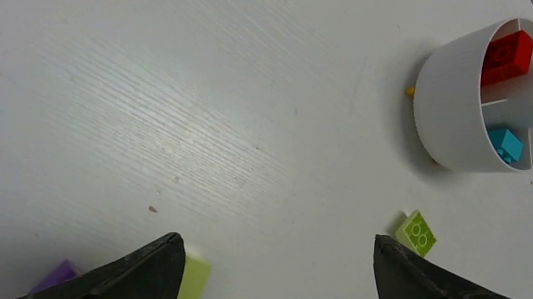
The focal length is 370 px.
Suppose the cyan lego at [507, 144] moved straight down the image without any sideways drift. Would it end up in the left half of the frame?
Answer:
no
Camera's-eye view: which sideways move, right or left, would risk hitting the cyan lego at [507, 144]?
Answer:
right
